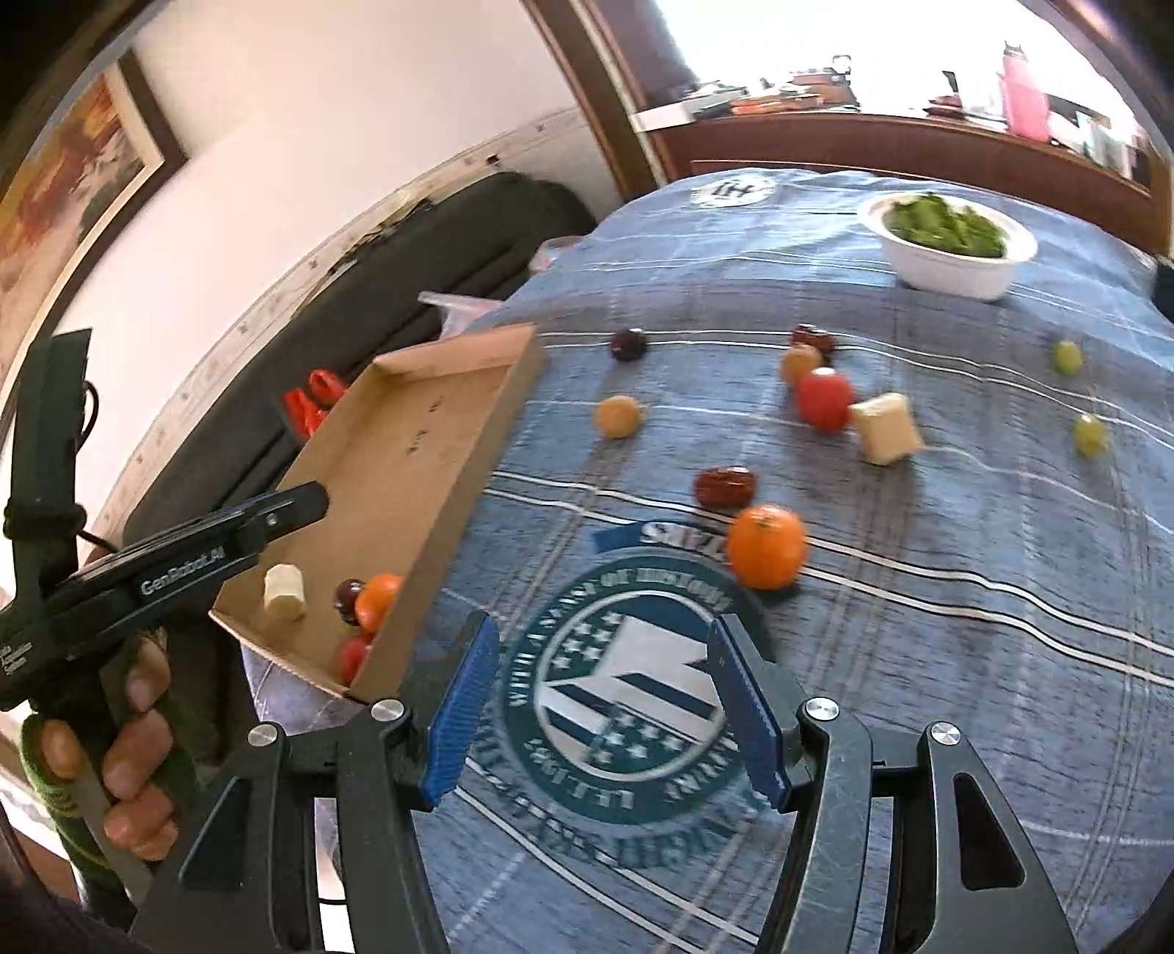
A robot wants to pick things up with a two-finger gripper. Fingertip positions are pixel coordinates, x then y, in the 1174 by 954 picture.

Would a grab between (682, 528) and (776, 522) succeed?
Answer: No

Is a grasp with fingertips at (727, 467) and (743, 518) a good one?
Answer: Yes

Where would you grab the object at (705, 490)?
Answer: [[671, 528], [779, 459]]

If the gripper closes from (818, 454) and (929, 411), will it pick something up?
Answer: Yes

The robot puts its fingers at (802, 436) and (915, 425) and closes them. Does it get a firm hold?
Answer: Yes

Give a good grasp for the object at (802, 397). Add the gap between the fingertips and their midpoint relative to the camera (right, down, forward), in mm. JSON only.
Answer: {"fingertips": [[790, 393], [927, 465]], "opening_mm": 87, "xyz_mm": [129, -40, 198]}

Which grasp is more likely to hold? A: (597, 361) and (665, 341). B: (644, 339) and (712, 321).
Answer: A

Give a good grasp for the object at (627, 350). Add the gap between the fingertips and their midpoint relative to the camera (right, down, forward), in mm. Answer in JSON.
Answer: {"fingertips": [[591, 356], [674, 344]], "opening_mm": 67, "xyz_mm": [24, -113, 318]}

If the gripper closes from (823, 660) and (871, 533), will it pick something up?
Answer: No

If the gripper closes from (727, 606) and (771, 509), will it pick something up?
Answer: Yes

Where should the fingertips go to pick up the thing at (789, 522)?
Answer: [[704, 569], [831, 548]]

